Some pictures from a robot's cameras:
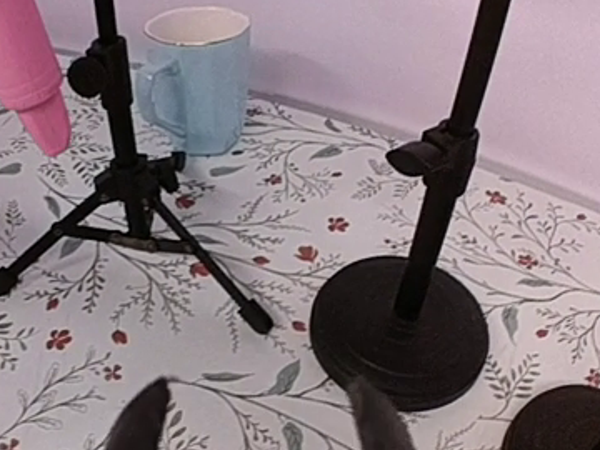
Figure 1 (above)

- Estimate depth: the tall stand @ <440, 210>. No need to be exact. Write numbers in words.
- Twenty-seven centimetres.
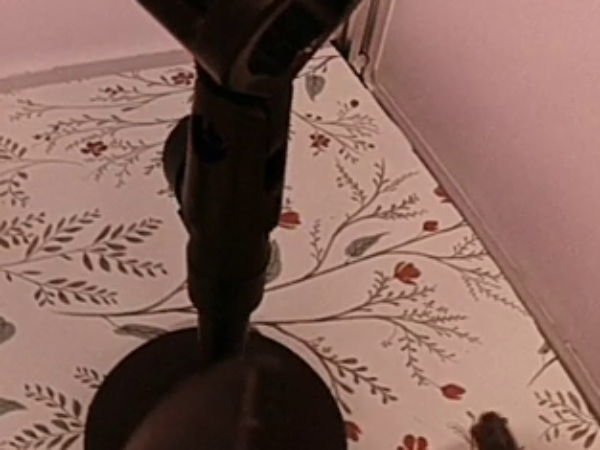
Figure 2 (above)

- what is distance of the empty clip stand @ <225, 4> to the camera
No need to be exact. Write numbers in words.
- Ten centimetres.
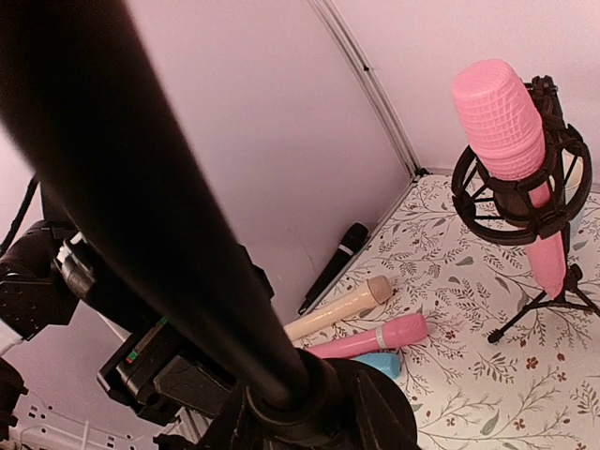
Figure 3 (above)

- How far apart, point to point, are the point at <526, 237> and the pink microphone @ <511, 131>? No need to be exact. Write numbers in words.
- Six centimetres.
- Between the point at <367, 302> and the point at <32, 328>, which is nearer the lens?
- The point at <32, 328>.
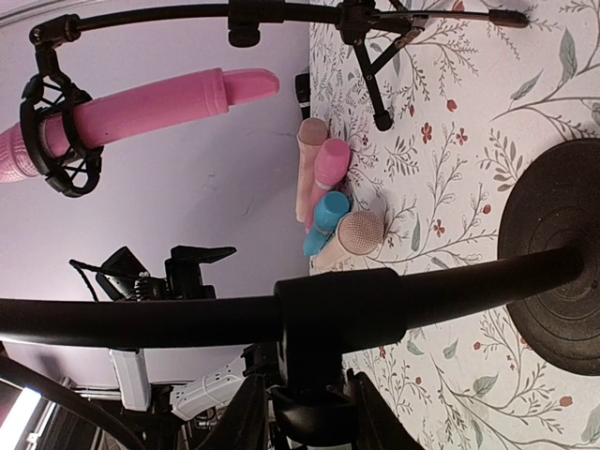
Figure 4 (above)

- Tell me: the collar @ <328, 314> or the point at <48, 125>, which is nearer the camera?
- The collar @ <328, 314>.
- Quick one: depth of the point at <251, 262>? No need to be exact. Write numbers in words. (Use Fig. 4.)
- Seventy-four centimetres.
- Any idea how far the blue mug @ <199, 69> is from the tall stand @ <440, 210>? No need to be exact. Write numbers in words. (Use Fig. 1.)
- Twenty-two centimetres.
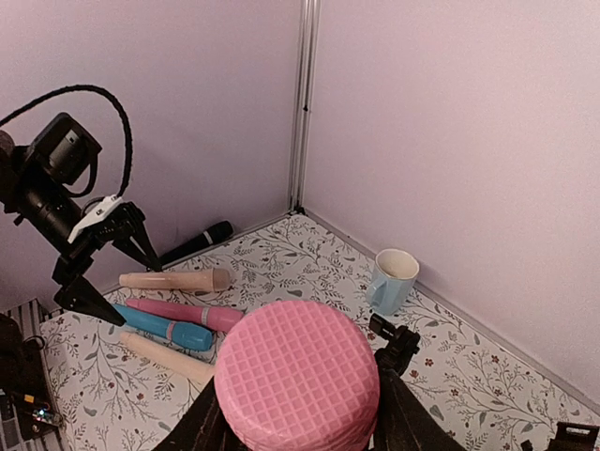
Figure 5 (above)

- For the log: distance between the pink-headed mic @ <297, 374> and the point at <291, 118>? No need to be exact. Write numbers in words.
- Seventy-nine centimetres.
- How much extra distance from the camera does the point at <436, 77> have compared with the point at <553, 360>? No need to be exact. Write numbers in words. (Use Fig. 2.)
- Fifteen centimetres.
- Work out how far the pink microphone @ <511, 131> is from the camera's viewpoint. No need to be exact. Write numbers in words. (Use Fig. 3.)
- Thirteen centimetres.
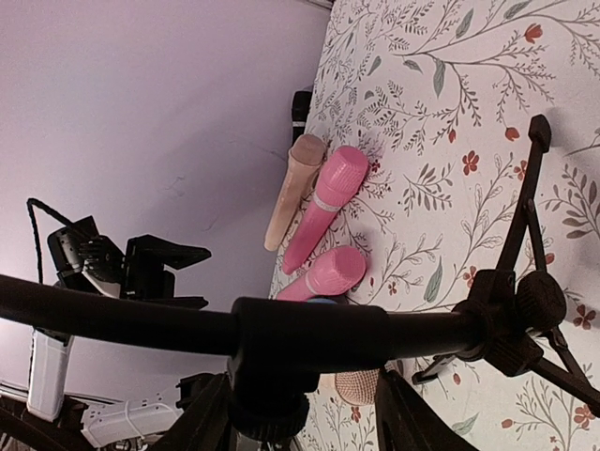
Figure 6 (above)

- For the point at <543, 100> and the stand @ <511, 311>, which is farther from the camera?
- The point at <543, 100>.
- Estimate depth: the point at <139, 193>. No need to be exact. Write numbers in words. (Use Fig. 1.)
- Thirty-three centimetres.
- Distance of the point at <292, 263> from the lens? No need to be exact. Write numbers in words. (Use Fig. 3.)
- Sixty-six centimetres.
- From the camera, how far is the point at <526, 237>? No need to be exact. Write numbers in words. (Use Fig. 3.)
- Fourteen centimetres.
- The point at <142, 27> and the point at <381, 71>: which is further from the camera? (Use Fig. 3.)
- The point at <381, 71>.
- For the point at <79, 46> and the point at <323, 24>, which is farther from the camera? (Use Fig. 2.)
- The point at <79, 46>.
